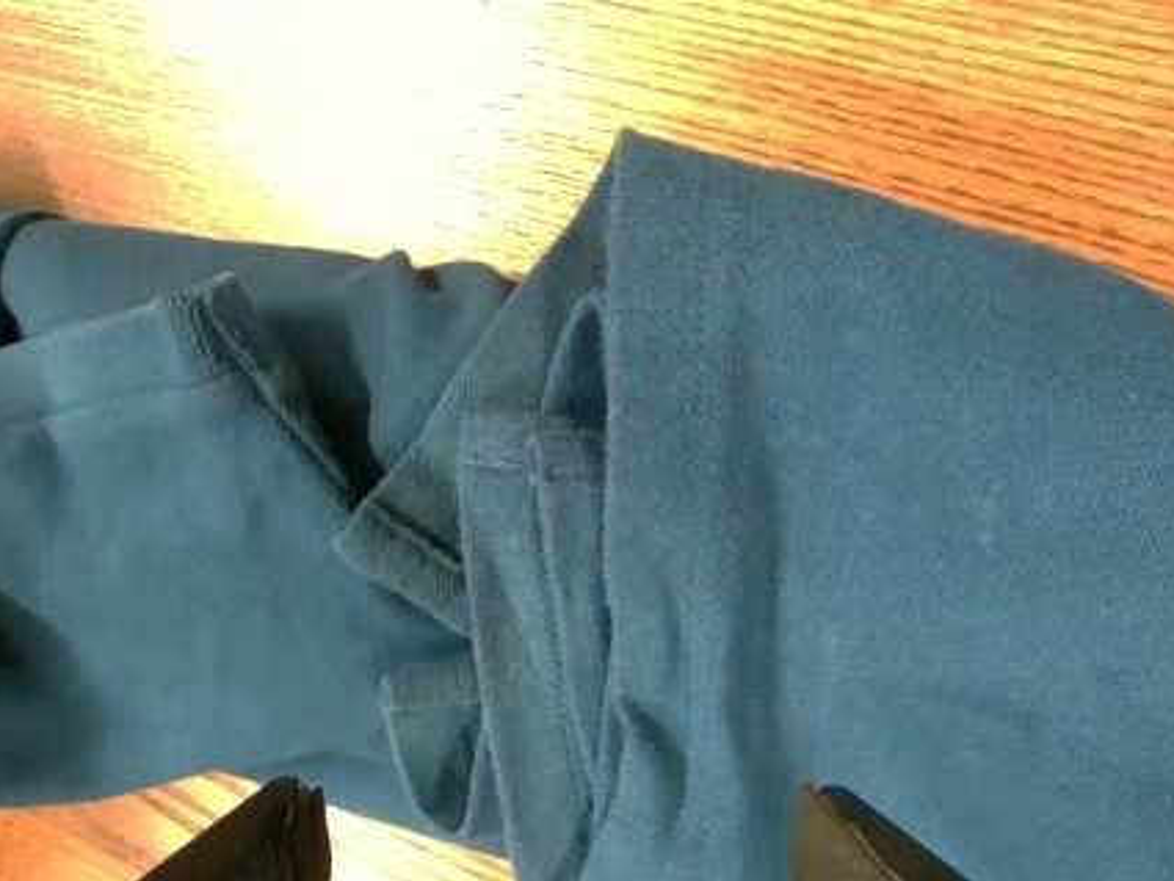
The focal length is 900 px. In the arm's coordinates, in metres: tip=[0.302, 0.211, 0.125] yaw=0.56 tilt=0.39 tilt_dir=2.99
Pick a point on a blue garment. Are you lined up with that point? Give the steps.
Blue garment: pixel (827, 501)
Going straight down, the gripper lands at: (688, 599)
Gap right in the picture ≈ 0.025 m
Gap up in the picture ≈ 0.019 m
Picture right, in the arm's axes = (cos(yaw), sin(yaw)) = (cos(0.56), sin(0.56)) = (0.847, 0.531)
Picture up, in the arm's axes = (-sin(yaw), cos(yaw)) = (-0.531, 0.847)
Move = gap right × picture right + gap up × picture up = 0.025 × (0.847, 0.531) + 0.019 × (-0.531, 0.847) = (0.011, 0.029) m
Target = tip + move = (0.302, 0.211) + (0.011, 0.029) = (0.313, 0.240) m
Distance to move = √(0.011² + 0.029²) = 0.031 m
Lined up (within 0.02 m)? 0.031 ≥ 0.02, so no
